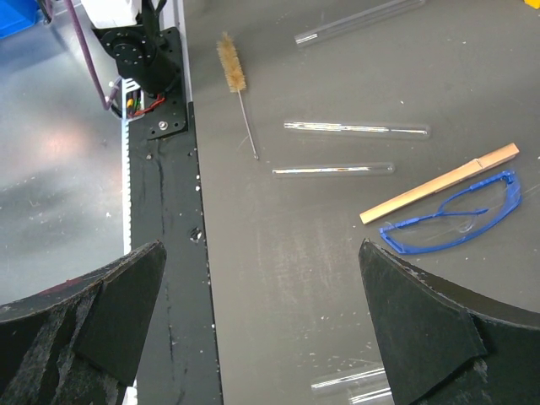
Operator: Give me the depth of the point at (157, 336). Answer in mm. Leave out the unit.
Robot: 426
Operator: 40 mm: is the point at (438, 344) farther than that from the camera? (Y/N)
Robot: Y
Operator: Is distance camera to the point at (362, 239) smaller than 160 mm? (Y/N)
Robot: N
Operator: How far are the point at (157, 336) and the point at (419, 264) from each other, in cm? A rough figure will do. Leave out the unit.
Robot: 33
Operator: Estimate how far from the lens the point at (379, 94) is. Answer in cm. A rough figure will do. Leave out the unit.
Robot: 42
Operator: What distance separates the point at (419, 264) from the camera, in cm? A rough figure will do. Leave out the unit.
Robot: 36
